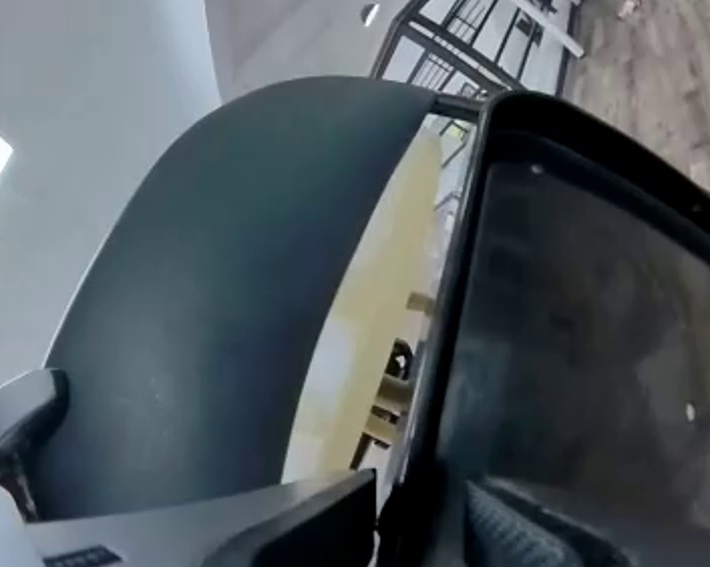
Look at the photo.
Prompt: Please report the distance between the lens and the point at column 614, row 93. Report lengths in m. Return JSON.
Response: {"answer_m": 0.946}

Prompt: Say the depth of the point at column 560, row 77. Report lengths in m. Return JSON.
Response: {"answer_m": 1.412}

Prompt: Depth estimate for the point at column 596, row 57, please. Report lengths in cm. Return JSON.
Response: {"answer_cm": 116.8}

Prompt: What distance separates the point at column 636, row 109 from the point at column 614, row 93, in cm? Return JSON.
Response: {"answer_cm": 24.6}

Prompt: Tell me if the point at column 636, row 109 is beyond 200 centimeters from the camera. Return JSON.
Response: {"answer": false}

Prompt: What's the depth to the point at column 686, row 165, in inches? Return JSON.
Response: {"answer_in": 20.9}

